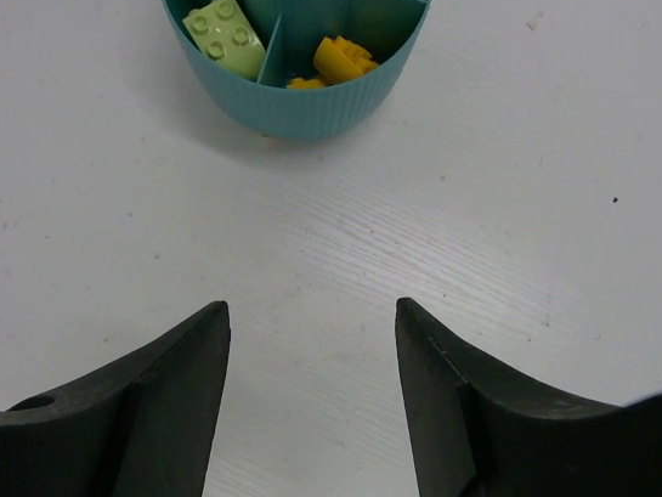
- distance from pixel (x=588, y=55) to pixel (x=18, y=339)? (in centimeters)
- They're about 45.2 centimetres apart.
- distance from pixel (x=54, y=157) to pixel (x=49, y=382)? (in centimeters)
- They're about 15.0 centimetres apart.
- distance from pixel (x=374, y=275) to pixel (x=103, y=210)? (in centimeters)
- They're about 18.9 centimetres apart.
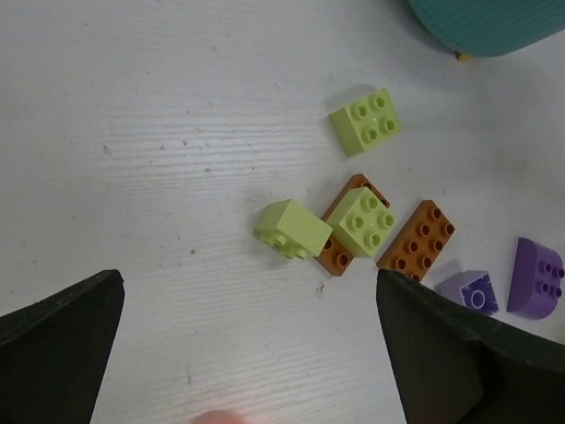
- distance from pixel (x=435, y=374) to pixel (x=48, y=212)? (in centimeters)
- They're about 19.7 centimetres apart.
- distance from pixel (x=259, y=153) to pixel (x=163, y=409)? (in centimeters)
- They're about 15.9 centimetres apart.
- distance from pixel (x=469, y=157) to pixel (x=287, y=326)? (in centimeters)
- They're about 20.0 centimetres apart.
